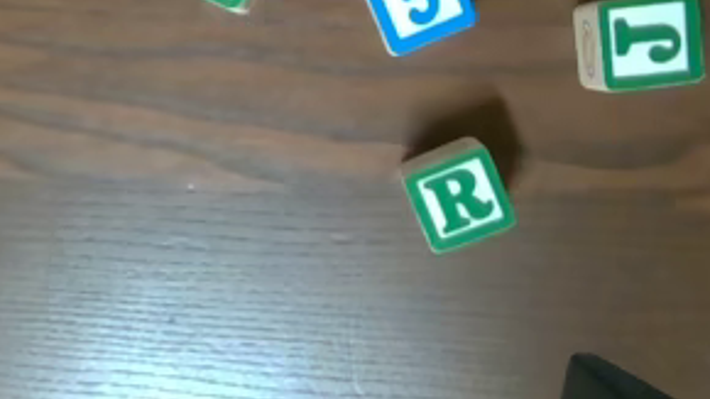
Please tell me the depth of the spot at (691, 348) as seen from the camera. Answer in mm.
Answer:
328 millimetres
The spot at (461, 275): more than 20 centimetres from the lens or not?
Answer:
yes
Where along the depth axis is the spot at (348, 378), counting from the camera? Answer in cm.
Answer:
33.1 centimetres
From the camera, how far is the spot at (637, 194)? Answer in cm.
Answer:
31.7 centimetres
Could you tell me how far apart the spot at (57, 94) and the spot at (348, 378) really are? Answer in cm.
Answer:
16.5 centimetres
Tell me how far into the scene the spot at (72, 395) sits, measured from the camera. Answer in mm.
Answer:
333 millimetres
